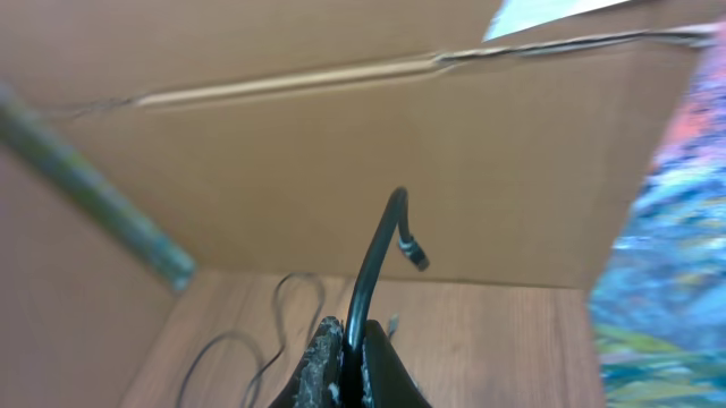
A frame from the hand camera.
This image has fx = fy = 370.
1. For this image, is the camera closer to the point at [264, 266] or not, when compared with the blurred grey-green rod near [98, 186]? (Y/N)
N
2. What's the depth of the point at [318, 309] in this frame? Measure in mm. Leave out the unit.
707
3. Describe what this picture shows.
A black gripper at the bottom edge holds a dark cable whose end bends over and hangs down. Behind it are brown cardboard-like panels, with thin dark cable loops lying on a light brown surface. A blurry, colourful printed or painted panel stands on the right.
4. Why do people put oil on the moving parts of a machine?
Oil reduces friction, so the parts move smoothly and wear out more slowly.
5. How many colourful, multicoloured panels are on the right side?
One.
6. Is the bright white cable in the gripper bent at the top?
It's bent, but it's black, not white.
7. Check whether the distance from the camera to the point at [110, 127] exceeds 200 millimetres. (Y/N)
Y
